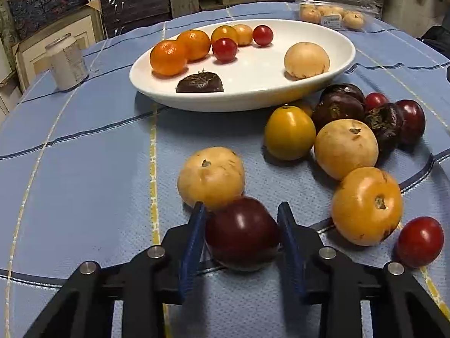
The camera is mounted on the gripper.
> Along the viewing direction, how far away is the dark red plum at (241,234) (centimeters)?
Its depth is about 10.3 cm.
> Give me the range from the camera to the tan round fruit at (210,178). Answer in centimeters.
Looks like 12.7 cm.
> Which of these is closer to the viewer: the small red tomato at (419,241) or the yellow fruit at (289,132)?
The small red tomato is nearer.
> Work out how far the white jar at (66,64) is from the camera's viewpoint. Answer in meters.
That's 0.284 m.
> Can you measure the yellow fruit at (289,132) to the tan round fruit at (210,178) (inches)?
About 2.4 in apart.
